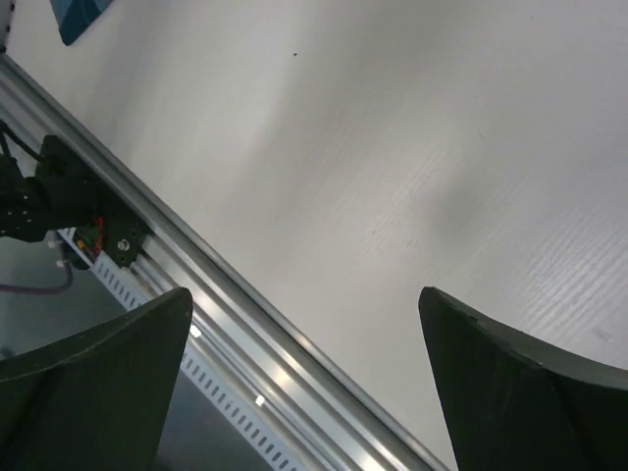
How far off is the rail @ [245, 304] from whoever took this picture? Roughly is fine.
40cm from the camera.
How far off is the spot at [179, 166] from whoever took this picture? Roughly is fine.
41cm from the camera.
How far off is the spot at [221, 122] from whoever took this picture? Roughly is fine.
37cm from the camera.
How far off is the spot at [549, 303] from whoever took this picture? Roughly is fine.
27cm from the camera.
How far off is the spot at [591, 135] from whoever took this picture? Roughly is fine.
24cm from the camera.
